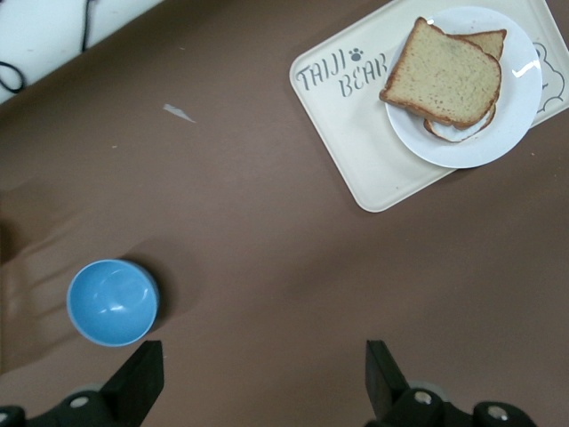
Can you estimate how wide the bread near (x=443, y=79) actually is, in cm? Something like 13.9 cm.
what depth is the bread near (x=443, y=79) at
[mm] Close to 464 mm.
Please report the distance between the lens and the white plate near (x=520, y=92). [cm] Roughly 51.1 cm.
